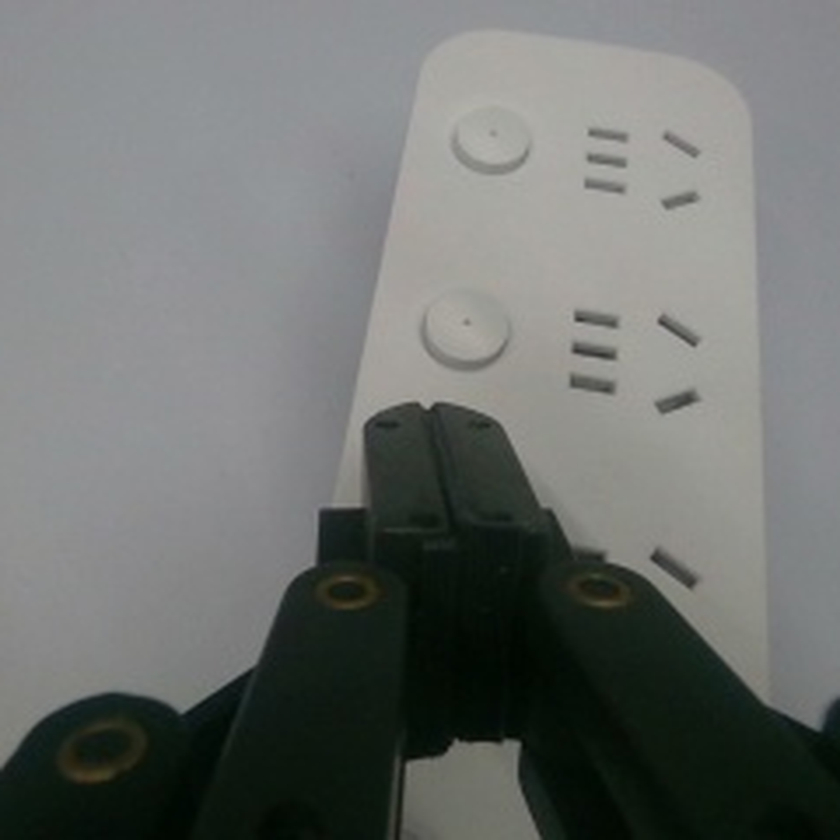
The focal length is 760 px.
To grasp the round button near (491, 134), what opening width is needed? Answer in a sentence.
It's about 1.5 cm across.
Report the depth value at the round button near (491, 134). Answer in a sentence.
The camera is 14.6 cm from the round button near (491, 134).
